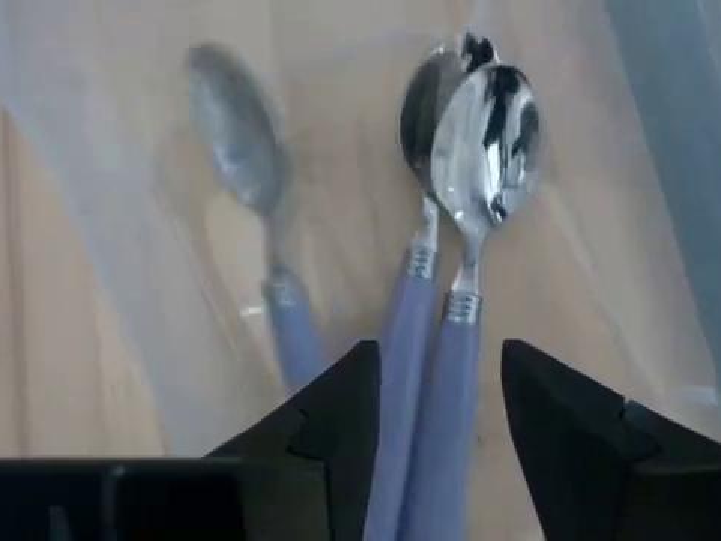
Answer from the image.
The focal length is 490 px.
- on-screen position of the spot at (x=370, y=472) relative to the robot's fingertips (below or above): below
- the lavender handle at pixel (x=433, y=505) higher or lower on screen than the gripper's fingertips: lower
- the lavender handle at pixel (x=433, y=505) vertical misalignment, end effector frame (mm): down 58
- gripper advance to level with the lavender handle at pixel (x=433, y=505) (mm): 13
